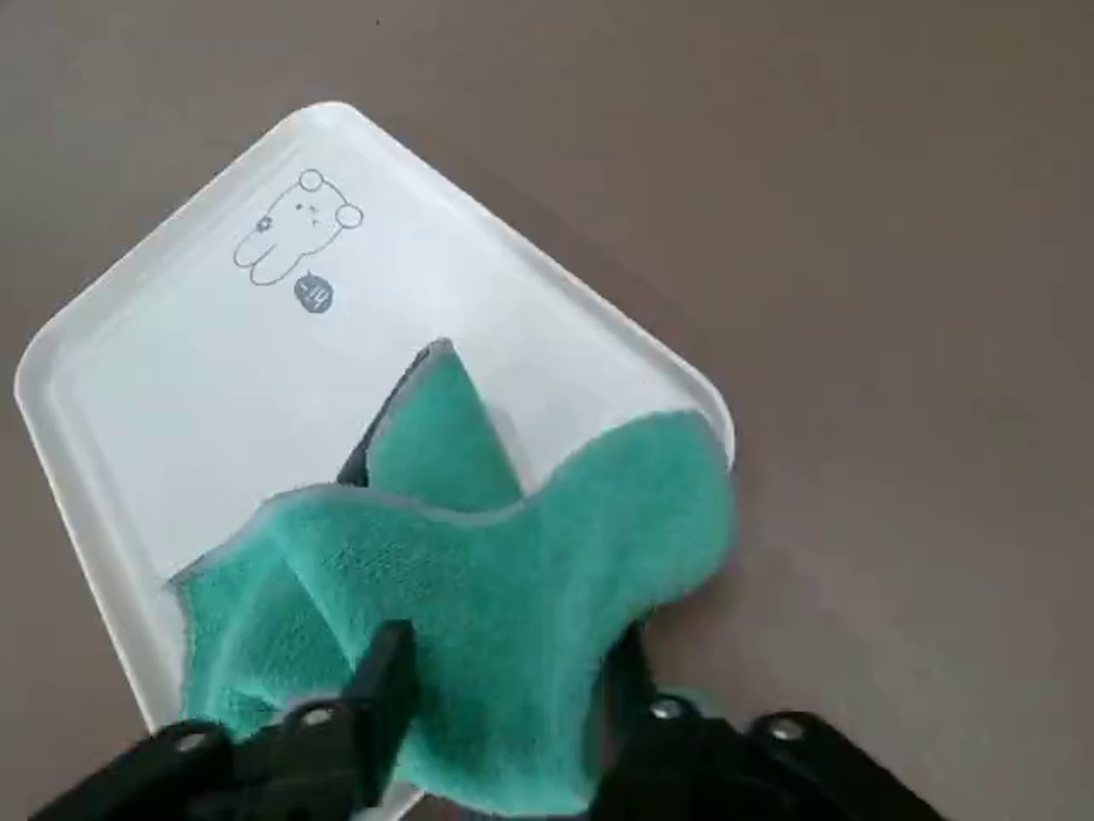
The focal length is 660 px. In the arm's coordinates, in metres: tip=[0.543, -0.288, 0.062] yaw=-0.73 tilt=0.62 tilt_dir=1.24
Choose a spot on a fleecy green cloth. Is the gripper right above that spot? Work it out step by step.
Fleecy green cloth: at (460, 584)
Where the gripper would land: (513, 645)
Gap right in the picture ≈ -0.010 m
Gap up in the picture ≈ 0.014 m
Picture right, in the arm's axes = (cos(yaw), sin(yaw)) = (cos(-0.73), sin(-0.73)) = (0.745, -0.667)
Picture up, in the arm's axes = (-sin(yaw), cos(yaw)) = (0.667, 0.745)
Move = gap right × picture right + gap up × picture up = -0.010 × (0.745, -0.667) + 0.014 × (0.667, 0.745) = (0.002, 0.017) m
Goal = tip + move = (0.543, -0.288) + (0.002, 0.017) = (0.545, -0.271) m
Distance to move = √(0.002² + 0.017²) = 0.017 m
Lined up (within 0.02 m)? 0.017 < 0.02, so yes
